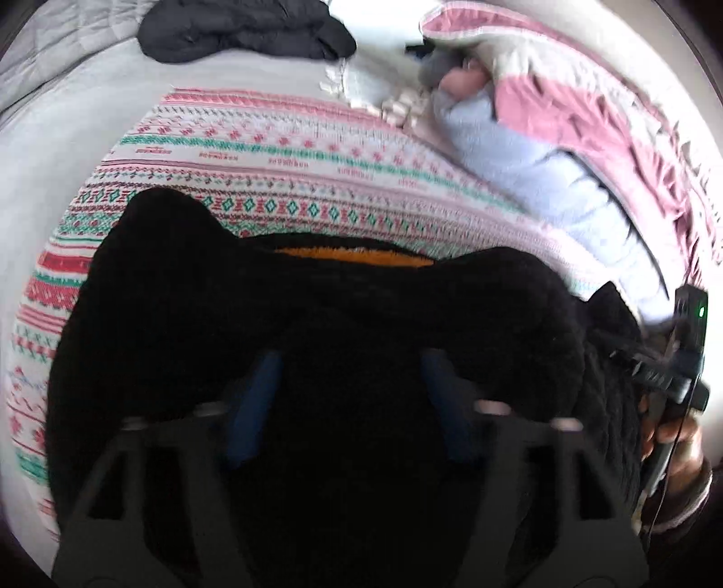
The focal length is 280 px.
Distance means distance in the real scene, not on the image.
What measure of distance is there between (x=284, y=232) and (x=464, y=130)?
0.290m

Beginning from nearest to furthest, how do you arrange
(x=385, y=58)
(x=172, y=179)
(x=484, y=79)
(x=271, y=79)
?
(x=172, y=179) < (x=484, y=79) < (x=271, y=79) < (x=385, y=58)

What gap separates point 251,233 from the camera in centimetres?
19.9

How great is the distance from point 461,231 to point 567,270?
26.9 cm

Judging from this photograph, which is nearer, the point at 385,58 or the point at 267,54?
the point at 267,54

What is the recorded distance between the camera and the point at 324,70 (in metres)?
0.438

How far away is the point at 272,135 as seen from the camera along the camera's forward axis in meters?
0.269

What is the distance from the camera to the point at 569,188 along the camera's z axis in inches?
13.57

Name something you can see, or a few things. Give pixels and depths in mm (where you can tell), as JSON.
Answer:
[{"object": "dark garment", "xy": [244, 27]}, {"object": "black fleece", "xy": [316, 316]}, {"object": "bed", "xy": [68, 113]}, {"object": "patterned blanket", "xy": [280, 153], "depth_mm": 256}]

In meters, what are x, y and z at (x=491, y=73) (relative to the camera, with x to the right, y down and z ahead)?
(0.185, -0.283, 0.251)

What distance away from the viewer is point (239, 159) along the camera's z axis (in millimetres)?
232

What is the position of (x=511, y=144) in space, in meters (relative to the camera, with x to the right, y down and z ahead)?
(0.226, -0.203, 0.308)

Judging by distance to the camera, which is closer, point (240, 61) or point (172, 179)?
point (172, 179)

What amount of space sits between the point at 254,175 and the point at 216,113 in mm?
137

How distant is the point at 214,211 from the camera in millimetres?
195

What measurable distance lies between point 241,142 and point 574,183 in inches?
19.92

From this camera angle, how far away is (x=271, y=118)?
0.943 feet

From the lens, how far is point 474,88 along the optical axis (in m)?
0.293
